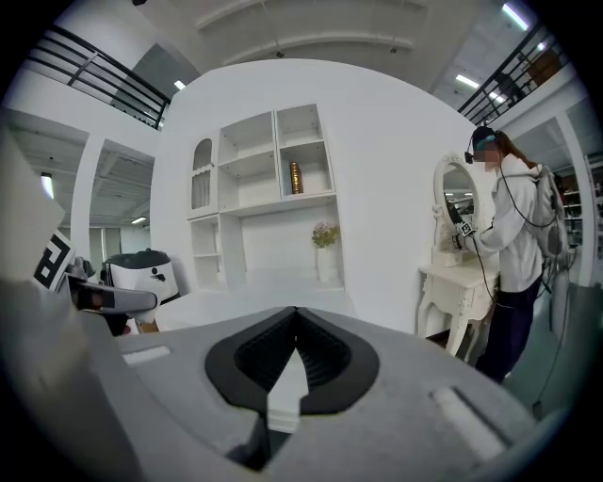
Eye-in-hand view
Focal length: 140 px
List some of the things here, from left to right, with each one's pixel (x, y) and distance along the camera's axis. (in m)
white shelf cabinet: [272, 177], 0.982 m
gold ribbed vase: [295, 171], 0.801 m
white flower vase: [326, 257], 0.841 m

